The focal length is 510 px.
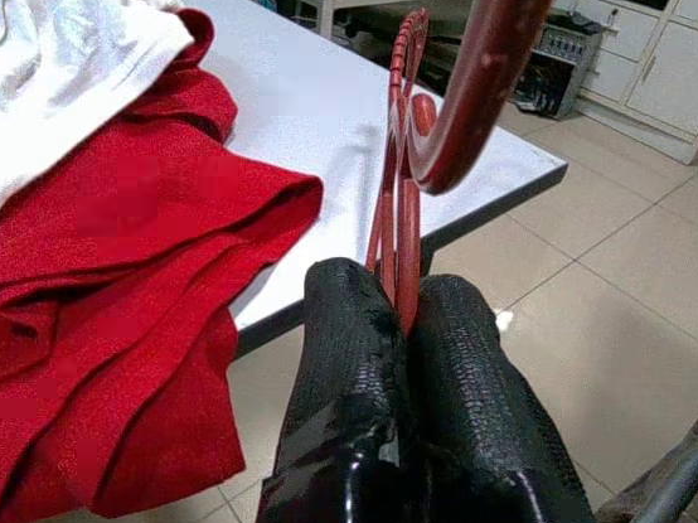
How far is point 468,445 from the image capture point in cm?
5.8

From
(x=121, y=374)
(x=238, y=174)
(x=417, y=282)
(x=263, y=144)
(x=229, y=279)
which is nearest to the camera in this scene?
(x=417, y=282)

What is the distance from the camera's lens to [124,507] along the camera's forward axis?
15.9 cm

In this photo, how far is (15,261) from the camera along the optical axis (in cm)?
17.5

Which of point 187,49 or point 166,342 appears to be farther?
point 187,49

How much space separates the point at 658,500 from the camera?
452 millimetres

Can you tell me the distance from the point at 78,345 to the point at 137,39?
0.18 metres

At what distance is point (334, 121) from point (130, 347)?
20.8 centimetres

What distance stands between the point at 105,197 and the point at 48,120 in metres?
0.07

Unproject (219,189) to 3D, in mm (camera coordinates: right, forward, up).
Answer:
(-61, 238, 33)

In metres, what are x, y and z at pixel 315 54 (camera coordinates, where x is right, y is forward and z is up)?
(-0.028, 0.421, 0.173)

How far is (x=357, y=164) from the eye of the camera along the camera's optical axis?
0.29 meters

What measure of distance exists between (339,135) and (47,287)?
19.4 centimetres

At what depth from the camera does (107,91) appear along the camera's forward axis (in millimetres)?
263

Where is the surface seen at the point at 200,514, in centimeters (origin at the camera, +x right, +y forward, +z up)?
(-23.0, 79.3, -39.3)

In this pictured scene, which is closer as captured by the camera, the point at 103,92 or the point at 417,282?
the point at 417,282

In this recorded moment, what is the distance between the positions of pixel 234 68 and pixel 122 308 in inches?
9.95

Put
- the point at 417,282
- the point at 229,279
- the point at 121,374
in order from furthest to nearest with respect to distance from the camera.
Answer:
1. the point at 229,279
2. the point at 121,374
3. the point at 417,282

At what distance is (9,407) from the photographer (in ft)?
0.51

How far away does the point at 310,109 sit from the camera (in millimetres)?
342

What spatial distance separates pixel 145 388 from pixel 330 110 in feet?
0.77

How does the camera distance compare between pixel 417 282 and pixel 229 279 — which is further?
pixel 229 279

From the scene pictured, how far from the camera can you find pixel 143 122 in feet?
0.90
